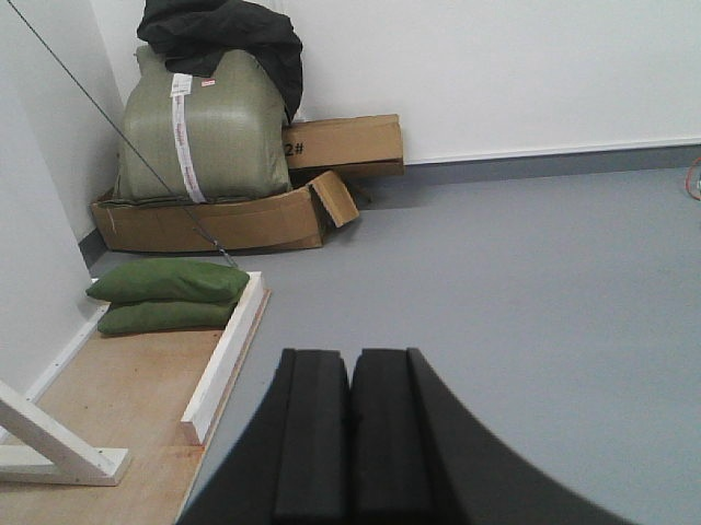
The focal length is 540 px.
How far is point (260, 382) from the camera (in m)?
1.443
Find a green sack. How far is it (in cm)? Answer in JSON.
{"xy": [145, 279], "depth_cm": 163.3}
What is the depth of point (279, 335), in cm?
162.1
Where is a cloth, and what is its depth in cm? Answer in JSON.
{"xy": [191, 32], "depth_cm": 196.0}
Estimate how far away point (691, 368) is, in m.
1.309
